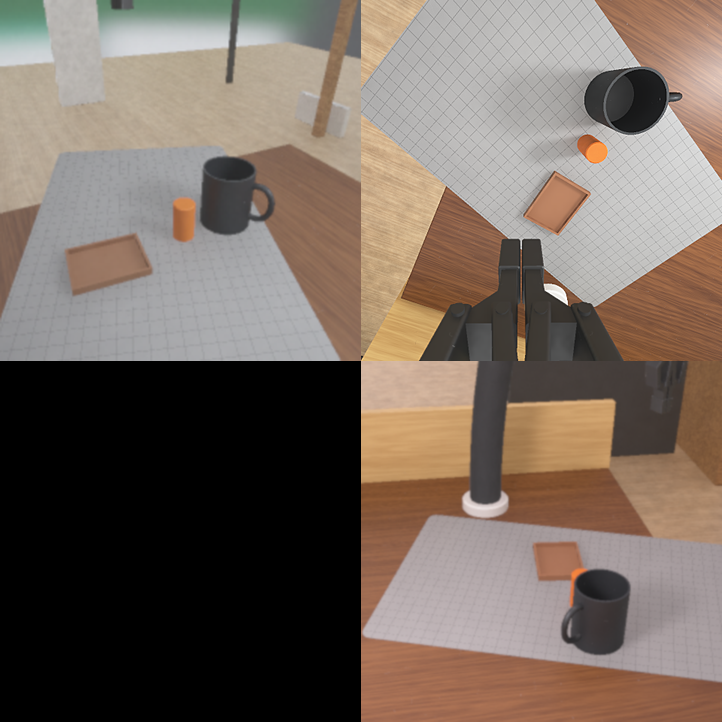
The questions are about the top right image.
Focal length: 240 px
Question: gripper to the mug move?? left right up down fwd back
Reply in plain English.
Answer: Roughly 6.9 inches to the right, 2.3 inches up and 12.1 inches forward.

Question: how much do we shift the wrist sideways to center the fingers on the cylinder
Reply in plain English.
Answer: Probably 4.2 inches to the right.

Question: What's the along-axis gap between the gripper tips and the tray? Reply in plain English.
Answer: Estimated 12.1 inches.

